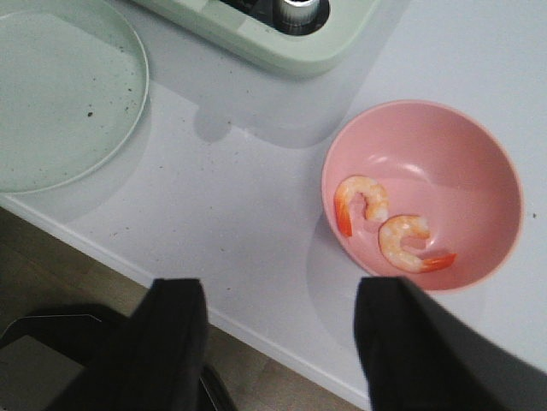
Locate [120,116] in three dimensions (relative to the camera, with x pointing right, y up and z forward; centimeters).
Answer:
(-12.6, 6.4, 33.7)

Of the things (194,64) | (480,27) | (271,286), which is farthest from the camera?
(480,27)

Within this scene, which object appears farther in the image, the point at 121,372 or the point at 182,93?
the point at 182,93

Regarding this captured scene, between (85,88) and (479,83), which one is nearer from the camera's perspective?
(85,88)

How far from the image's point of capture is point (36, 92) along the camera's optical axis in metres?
0.340

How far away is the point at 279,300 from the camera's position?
11.93 inches

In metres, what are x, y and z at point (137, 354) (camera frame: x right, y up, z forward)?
(-0.026, -0.030, 0.079)

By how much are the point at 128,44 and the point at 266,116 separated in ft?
0.427

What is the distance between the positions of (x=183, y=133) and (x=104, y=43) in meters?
0.106

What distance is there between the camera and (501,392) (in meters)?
0.065

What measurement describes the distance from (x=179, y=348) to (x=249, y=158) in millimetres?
261

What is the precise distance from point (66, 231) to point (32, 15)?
0.194 meters

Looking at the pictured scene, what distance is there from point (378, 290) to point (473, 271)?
19.9cm

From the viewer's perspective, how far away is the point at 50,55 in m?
0.350

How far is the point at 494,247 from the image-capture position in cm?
27.6

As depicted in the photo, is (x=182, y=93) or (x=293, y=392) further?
(x=293, y=392)

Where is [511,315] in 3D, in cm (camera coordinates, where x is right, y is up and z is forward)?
(17.1, -8.7, 30.9)

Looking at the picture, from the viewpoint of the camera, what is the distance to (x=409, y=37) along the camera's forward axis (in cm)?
38.0

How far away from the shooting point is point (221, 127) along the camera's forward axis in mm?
343

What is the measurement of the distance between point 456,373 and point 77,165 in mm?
314

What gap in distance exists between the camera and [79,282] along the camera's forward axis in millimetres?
1015

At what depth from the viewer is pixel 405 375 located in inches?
3.09

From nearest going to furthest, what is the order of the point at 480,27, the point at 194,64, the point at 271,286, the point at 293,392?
1. the point at 271,286
2. the point at 194,64
3. the point at 480,27
4. the point at 293,392
